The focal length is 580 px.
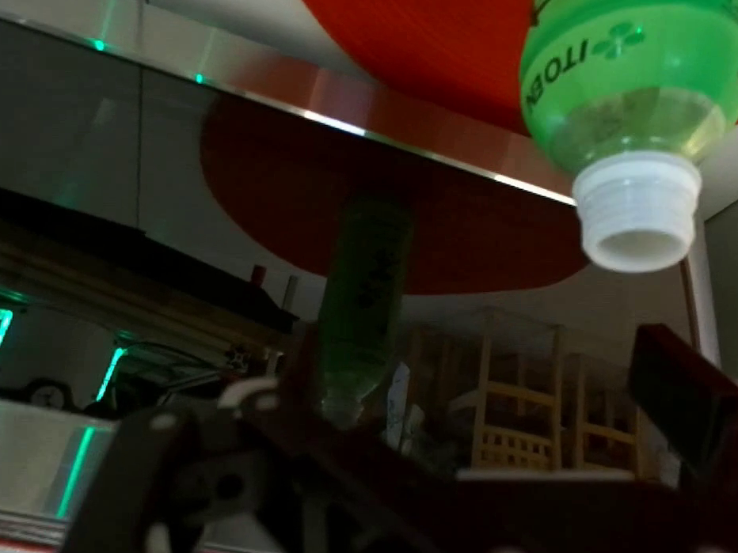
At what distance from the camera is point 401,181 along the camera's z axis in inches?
14.17

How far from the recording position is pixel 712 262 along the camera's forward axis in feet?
1.474

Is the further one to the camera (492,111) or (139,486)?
(492,111)

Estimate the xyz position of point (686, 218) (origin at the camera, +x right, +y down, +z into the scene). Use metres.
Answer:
(0.082, -0.015, 0.150)

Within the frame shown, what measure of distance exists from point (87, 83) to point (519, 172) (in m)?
0.264

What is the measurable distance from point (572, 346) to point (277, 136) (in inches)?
8.62

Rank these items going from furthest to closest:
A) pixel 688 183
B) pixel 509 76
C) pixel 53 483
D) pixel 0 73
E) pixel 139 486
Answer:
pixel 509 76
pixel 0 73
pixel 53 483
pixel 688 183
pixel 139 486

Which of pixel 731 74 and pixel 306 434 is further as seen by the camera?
pixel 731 74

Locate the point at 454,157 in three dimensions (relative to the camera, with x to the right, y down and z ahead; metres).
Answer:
(0.055, -0.076, 0.369)

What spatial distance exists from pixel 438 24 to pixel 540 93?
20.8 centimetres

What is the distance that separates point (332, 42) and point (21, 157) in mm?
200

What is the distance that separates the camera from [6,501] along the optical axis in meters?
0.228

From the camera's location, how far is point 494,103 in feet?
1.312

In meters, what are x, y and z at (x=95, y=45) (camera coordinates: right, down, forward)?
(-0.150, -0.127, 0.321)

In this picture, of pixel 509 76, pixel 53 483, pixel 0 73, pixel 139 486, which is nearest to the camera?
pixel 139 486

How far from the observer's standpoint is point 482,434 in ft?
1.047

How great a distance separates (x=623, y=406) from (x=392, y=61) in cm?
26.1

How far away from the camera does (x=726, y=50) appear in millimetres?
151

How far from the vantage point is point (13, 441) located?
0.237m

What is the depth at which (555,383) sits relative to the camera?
34.3cm

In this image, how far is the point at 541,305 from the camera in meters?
0.360

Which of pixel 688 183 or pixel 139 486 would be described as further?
pixel 688 183

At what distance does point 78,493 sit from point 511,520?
0.212 meters
